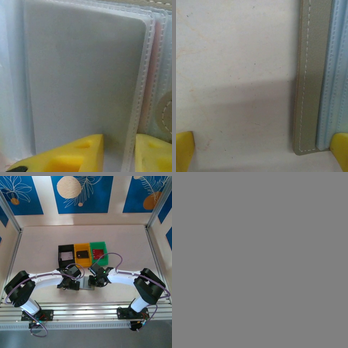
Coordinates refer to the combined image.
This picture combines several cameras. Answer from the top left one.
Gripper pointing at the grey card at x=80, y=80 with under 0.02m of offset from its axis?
Nope.

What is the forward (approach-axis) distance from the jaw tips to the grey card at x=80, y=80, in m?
0.014m from the fingertips.

